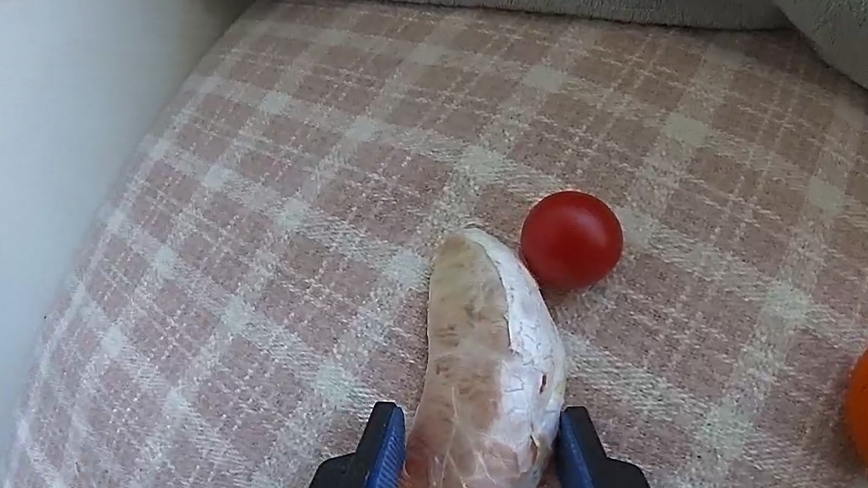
Q1. Say the depth of the red cherry tomato @ x=573, y=239. (in m) Use a full sentence.
A1. The range from the camera to the red cherry tomato @ x=573, y=239 is 0.119 m.

Q2. Would you mind estimating how wide the red cherry tomato @ x=573, y=239 is (m)? Use a full sentence.
A2. Width-wise, the red cherry tomato @ x=573, y=239 comes in at 0.025 m.

Q3. In three-dimensional space, how far apart are the peeled pomelo segment @ x=482, y=433 and the red cherry tomato @ x=573, y=239 (m)? Use a full sentence.
A3. The peeled pomelo segment @ x=482, y=433 and the red cherry tomato @ x=573, y=239 are 0.050 m apart.

